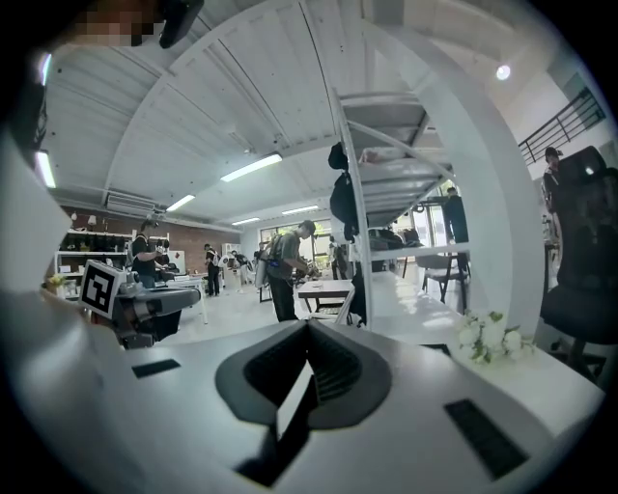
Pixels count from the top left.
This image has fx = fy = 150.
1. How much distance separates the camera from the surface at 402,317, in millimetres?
741 millimetres.
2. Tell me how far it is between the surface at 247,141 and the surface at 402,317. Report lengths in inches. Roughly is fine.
113 inches.
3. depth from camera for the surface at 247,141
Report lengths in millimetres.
1910 millimetres.
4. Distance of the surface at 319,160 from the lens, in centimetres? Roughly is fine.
270 centimetres.
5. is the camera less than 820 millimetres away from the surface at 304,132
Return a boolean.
False
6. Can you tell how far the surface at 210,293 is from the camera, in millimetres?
3774 millimetres.
